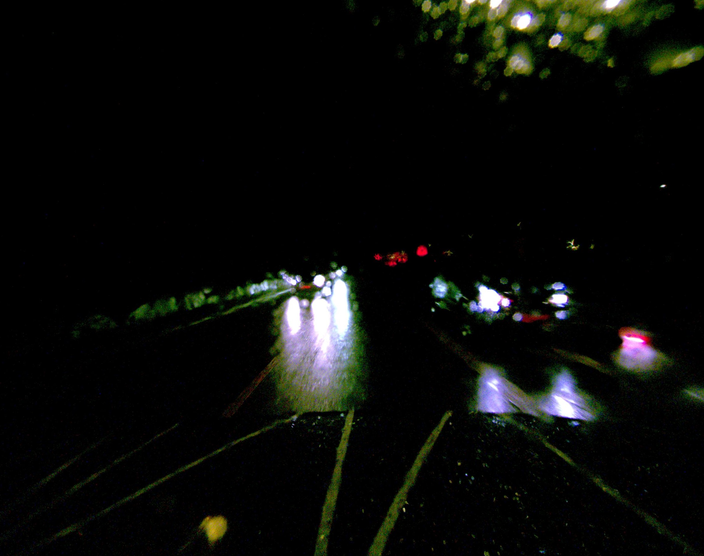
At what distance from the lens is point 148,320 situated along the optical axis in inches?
312

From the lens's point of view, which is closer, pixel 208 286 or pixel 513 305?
pixel 513 305

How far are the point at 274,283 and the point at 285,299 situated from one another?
16.2ft

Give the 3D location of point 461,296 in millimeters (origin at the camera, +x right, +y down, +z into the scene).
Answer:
(2303, 377, 6081)

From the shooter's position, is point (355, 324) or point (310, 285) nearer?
point (355, 324)

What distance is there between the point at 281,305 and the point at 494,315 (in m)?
9.44

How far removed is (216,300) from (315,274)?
7.68 meters

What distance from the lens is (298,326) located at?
26.9 ft

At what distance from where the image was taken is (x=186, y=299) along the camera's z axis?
32.0 feet

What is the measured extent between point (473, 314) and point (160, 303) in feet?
27.9

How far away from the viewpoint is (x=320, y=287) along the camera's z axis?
15.4 m

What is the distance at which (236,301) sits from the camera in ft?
42.8

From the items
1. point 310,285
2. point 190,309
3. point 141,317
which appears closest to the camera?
point 141,317

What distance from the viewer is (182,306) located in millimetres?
9618

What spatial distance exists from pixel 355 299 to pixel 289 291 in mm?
6247

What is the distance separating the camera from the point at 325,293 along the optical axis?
16.1m

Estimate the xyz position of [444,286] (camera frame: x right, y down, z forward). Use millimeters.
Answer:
(2377, 231, 7439)

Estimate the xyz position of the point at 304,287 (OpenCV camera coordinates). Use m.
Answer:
(-2.47, 0.52, 15.12)

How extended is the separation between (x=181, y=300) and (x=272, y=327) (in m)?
3.69

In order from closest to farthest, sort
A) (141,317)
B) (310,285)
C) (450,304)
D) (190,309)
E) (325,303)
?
(450,304) < (141,317) < (190,309) < (325,303) < (310,285)

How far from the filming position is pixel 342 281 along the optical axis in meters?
27.1

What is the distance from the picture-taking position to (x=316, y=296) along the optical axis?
15.3 m
